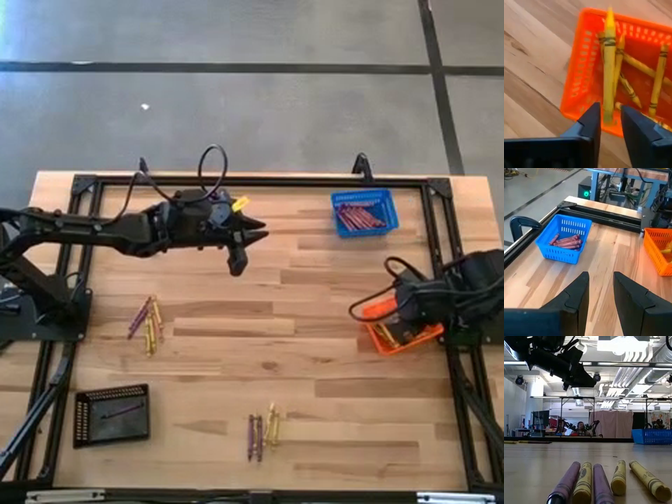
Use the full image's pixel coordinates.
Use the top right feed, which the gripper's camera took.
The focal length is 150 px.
Query: to reach the orange basket @ [583, 70] do the jaws go right? (yes/no)
Result: No.
Query: How far to go forward till I'm level with the orange basket @ [583, 70]?
Result: About 70 mm.
